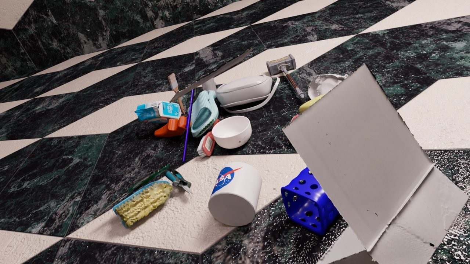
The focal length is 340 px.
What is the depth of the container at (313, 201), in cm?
61.1
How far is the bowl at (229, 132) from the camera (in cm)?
90.4
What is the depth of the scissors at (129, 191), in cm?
81.7
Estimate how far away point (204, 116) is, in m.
1.012
